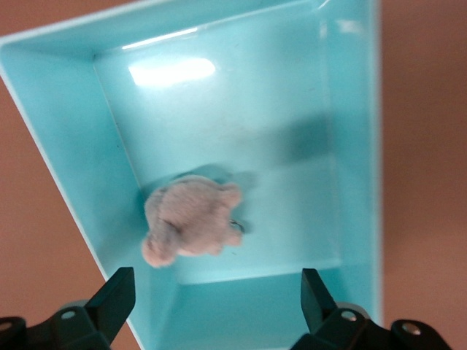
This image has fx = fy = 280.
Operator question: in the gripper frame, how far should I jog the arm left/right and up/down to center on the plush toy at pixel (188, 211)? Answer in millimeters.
35 millimeters to the left and 21 millimeters up
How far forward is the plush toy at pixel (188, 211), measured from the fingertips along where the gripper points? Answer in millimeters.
roughly 110 millimeters
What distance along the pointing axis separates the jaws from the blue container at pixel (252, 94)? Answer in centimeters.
roughly 12.4 centimeters
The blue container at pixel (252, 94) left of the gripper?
no
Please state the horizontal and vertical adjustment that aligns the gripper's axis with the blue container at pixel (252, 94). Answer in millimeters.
26 millimeters to the right and 134 millimeters up
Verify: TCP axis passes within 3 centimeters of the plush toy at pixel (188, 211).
no
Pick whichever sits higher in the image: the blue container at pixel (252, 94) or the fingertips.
the blue container at pixel (252, 94)
